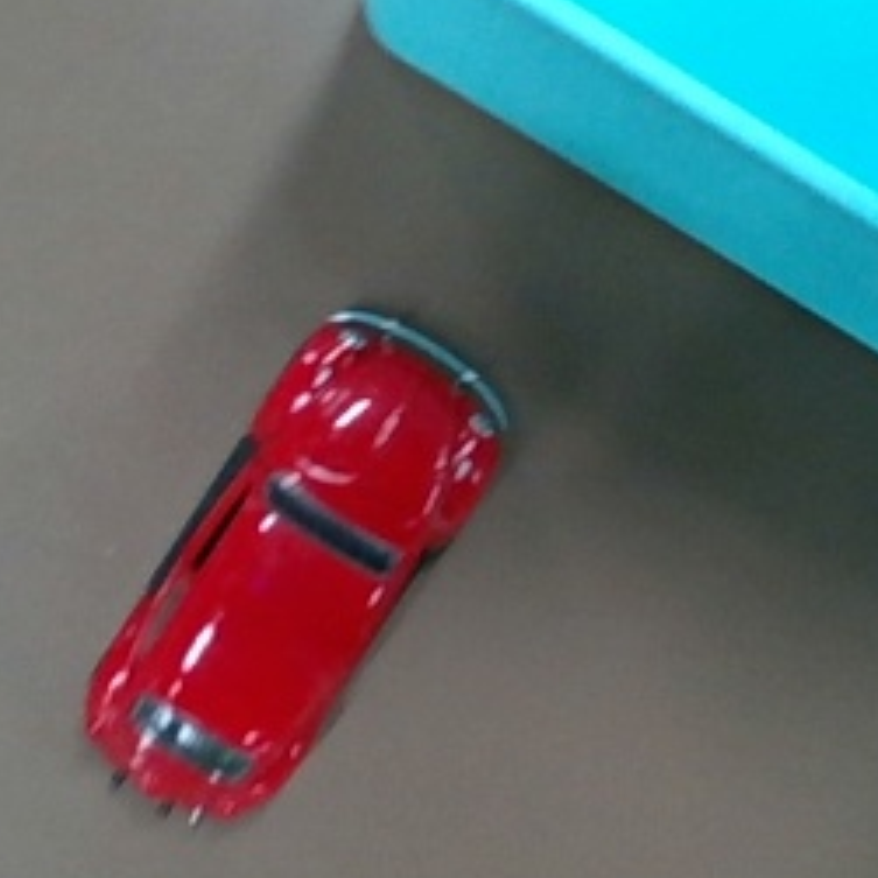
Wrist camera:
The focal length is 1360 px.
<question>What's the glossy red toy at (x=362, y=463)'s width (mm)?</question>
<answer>About 45 mm.</answer>
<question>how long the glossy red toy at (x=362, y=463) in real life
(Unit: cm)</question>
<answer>Looks like 11 cm.</answer>
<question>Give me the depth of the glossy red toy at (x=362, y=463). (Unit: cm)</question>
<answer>27 cm or so.</answer>
